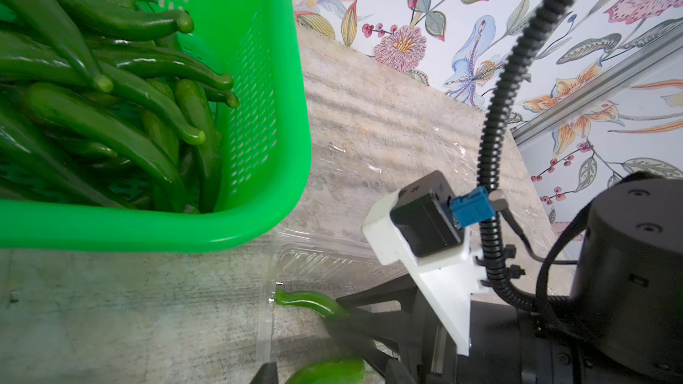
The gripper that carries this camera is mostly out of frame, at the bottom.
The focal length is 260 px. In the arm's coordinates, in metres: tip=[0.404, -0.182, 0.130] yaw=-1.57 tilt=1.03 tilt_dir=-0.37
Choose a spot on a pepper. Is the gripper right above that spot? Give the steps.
Pepper: at (333, 374)
Going straight down, the gripper lands at: (247, 372)
Gap right in the image: about 0.054 m
Gap up in the image: about -0.001 m
Image right, in the arm's axes = (cos(yaw), sin(yaw)) = (cos(-1.57), sin(-1.57)) = (0.001, -1.000)
Image up, in the arm's axes = (-sin(yaw), cos(yaw)) = (1.000, 0.001)
Move = gap right * image right + gap up * image up = 0.054 * (0.001, -1.000) + (-0.001) * (1.000, 0.001) = (-0.001, -0.054) m
Goal = tip + move = (0.404, -0.182) + (-0.001, -0.054) = (0.403, -0.236) m
Length of the move = sqrt((-0.001)^2 + (-0.054)^2) = 0.054 m
Lined up (within 0.02 m)? 0.054 >= 0.02, so no
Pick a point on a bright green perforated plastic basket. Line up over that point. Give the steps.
Bright green perforated plastic basket: at (244, 40)
Going straight down, the gripper lands at: (247, 372)
Gap right in the image: about -0.050 m
Gap up in the image: about 0.242 m
Image right, in the arm's axes = (cos(yaw), sin(yaw)) = (cos(-1.57), sin(-1.57)) = (0.001, -1.000)
Image up, in the arm's axes = (-sin(yaw), cos(yaw)) = (1.000, 0.001)
Move = gap right * image right + gap up * image up = -0.050 * (0.001, -1.000) + 0.242 * (1.000, 0.001) = (0.242, 0.050) m
Goal = tip + move = (0.404, -0.182) + (0.242, 0.050) = (0.646, -0.132) m
Length of the move = sqrt(0.242^2 + 0.050^2) = 0.247 m
Lined up to begin with (within 0.02 m)? 0.247 >= 0.02, so no
